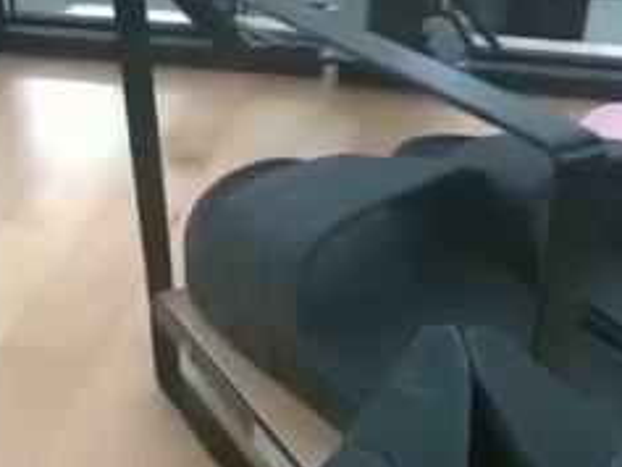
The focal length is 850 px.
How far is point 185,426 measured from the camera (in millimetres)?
337

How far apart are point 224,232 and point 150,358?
0.098 meters

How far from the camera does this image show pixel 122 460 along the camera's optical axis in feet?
1.049

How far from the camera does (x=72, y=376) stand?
1.198ft

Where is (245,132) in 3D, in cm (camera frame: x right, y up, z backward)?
(-4.5, 7.2, -61.4)

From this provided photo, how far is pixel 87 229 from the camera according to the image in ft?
1.575

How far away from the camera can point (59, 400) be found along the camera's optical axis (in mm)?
351

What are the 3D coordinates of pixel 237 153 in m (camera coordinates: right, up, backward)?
(-0.048, 0.054, -0.580)

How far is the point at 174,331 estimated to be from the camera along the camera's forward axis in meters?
0.334

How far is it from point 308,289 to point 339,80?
47.9 centimetres

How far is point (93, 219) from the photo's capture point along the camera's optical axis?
493 mm

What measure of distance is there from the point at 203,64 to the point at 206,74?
0.069 ft

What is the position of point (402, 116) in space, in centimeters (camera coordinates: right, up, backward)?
(7.1, 8.9, -65.0)

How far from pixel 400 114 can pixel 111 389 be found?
0.370m

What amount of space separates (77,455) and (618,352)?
0.199m

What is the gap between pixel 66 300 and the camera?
0.417 m

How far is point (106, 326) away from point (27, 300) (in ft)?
0.154

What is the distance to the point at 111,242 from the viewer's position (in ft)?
1.537
